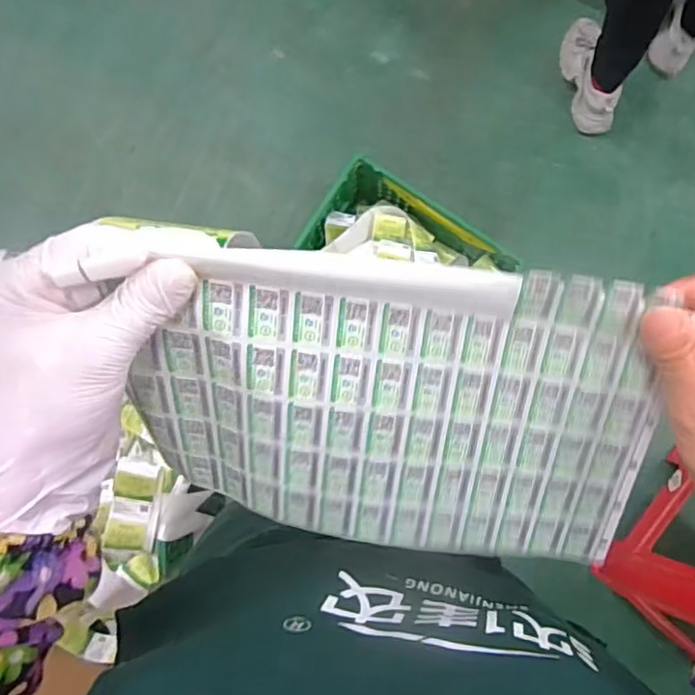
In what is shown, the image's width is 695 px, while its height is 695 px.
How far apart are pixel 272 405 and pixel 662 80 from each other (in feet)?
5.433

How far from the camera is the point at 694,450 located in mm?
265

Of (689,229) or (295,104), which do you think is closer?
(689,229)

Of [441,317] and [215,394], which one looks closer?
[441,317]

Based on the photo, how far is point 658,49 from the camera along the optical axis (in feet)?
4.976

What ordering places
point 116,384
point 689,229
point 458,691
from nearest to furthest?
point 458,691 < point 116,384 < point 689,229

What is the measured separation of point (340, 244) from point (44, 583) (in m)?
1.193

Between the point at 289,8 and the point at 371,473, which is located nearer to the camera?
the point at 371,473

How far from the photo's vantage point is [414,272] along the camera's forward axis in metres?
0.302

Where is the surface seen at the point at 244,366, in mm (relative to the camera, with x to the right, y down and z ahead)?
(-45, 10, 314)

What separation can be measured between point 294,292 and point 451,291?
0.072m

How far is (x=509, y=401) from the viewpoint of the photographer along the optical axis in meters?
0.314

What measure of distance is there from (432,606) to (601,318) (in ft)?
0.590

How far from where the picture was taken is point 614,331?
0.289m

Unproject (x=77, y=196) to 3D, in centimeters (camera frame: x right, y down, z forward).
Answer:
(-66.0, -37.6, 179.9)

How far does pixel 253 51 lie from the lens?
5.669 ft

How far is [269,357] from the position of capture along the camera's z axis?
0.311m

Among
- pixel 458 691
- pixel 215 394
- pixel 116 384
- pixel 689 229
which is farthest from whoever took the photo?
pixel 689 229

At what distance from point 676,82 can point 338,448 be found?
162.9 cm

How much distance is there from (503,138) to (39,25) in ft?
3.956

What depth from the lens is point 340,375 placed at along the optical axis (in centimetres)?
31.2

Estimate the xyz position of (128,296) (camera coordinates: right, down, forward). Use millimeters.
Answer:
(-87, -20, 287)

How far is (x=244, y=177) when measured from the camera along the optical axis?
5.520ft
